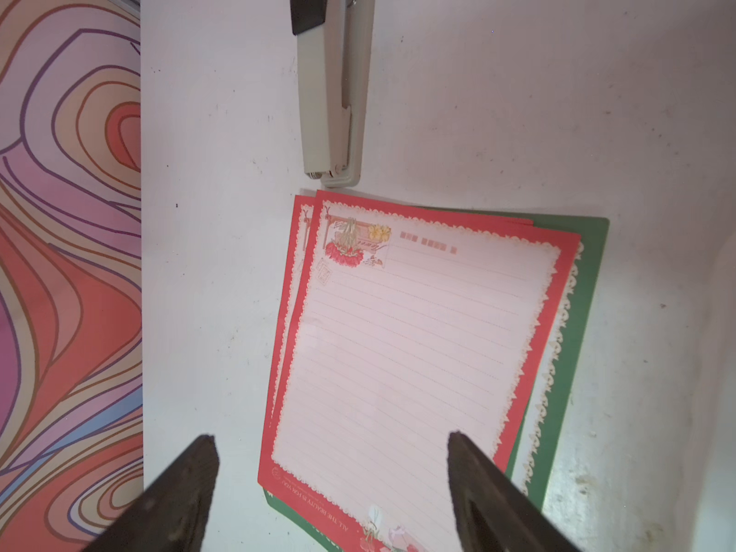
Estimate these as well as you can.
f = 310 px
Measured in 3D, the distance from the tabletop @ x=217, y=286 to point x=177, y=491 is 280 mm.
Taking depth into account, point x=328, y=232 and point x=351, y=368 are 103 mm apart.
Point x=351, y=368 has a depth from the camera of 242 mm.
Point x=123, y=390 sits 435 mm from the camera.
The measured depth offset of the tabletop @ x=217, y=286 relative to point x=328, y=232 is 71 mm.
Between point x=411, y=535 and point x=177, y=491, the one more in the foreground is point x=177, y=491.
